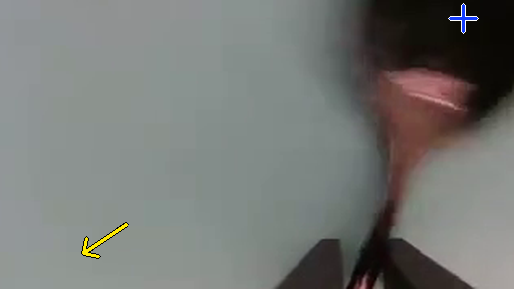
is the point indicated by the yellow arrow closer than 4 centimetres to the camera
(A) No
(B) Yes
A
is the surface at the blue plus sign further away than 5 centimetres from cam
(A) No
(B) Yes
B
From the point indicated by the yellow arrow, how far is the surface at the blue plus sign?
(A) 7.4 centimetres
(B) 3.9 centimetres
A
